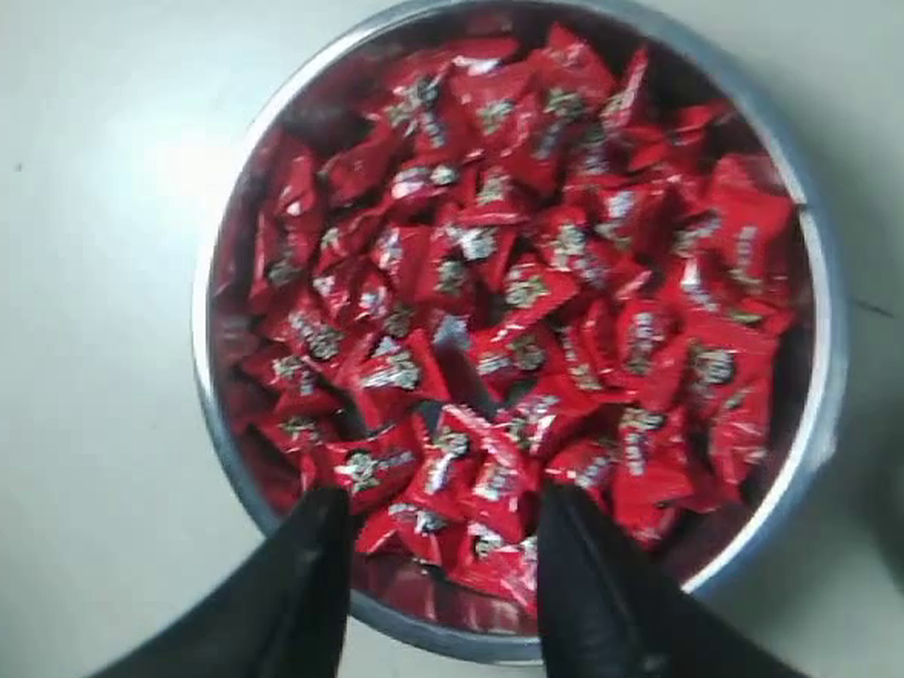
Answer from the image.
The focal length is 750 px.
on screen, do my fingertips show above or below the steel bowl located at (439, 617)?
above
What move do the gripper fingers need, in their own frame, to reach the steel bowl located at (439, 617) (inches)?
left by 0 inches, down by 4 inches and forward by 4 inches
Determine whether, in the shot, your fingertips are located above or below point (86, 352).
below
